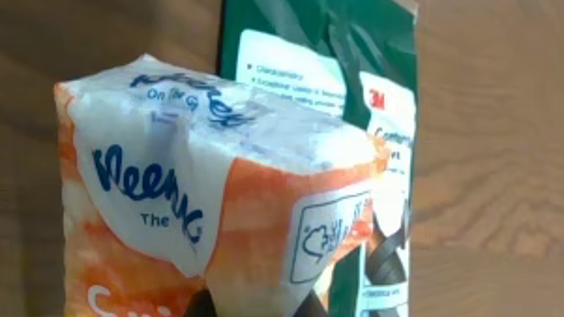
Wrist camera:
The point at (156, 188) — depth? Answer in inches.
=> 3.4 inches.
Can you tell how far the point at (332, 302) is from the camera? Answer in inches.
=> 8.9 inches.
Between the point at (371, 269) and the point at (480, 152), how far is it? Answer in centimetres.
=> 19.4 centimetres.
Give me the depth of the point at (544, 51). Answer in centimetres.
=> 54.7 centimetres.
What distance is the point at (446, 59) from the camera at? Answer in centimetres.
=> 35.6 centimetres.
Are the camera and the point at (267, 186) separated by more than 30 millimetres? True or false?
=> True.
